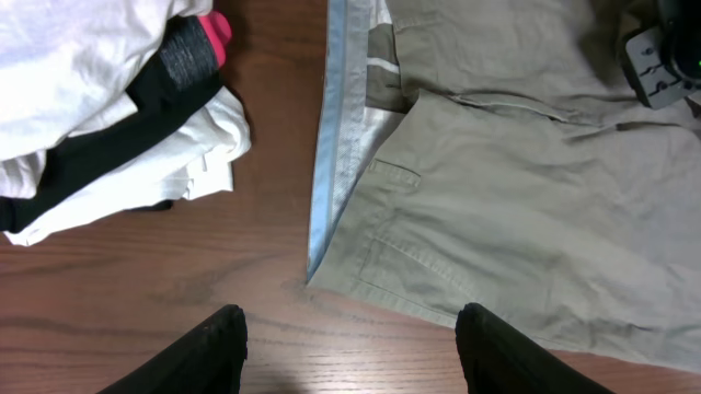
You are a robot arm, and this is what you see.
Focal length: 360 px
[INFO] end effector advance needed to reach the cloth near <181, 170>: 7.9 in
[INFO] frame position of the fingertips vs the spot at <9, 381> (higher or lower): higher
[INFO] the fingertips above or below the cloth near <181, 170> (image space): below
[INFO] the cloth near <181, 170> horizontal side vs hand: left
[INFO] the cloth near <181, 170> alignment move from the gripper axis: left by 5.6 in, down by 1.4 in
